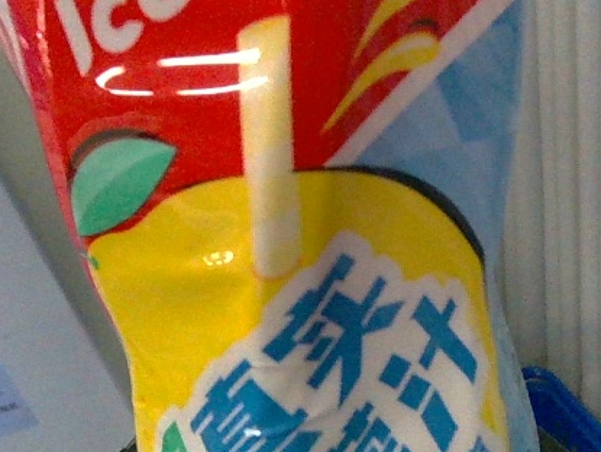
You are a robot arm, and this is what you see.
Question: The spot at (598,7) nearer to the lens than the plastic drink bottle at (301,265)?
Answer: no

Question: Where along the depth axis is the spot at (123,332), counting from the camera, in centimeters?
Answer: About 6.6 cm from the camera.

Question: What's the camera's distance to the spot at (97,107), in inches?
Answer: It's roughly 2.5 in from the lens.

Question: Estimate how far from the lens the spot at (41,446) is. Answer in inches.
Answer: 10.7 in from the camera.

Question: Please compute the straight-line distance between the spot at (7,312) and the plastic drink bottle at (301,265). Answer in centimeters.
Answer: About 21.9 cm.

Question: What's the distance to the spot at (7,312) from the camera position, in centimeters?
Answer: I'd say 23.8 cm.

